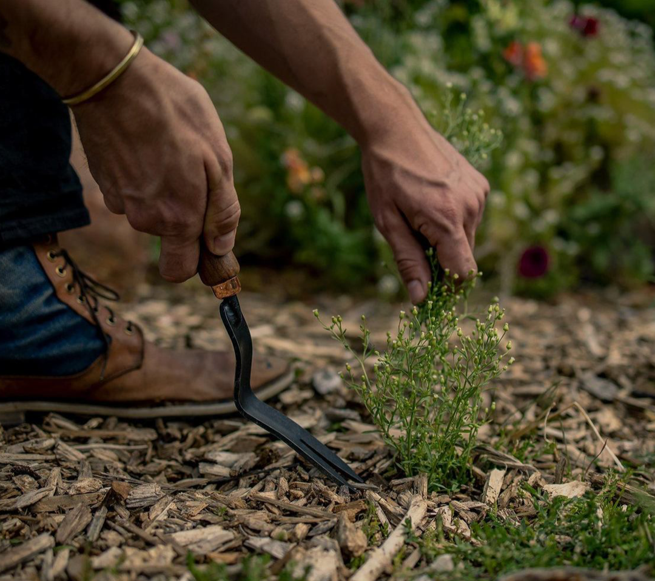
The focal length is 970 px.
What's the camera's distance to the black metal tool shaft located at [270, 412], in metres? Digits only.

0.77

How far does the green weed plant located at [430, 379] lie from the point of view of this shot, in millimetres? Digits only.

725

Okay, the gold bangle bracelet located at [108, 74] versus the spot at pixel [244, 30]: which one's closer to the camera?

gold bangle bracelet located at [108, 74]

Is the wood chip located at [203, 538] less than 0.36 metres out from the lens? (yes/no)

no

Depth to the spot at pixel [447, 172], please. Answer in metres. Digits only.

0.78

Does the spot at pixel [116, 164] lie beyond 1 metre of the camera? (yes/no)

no

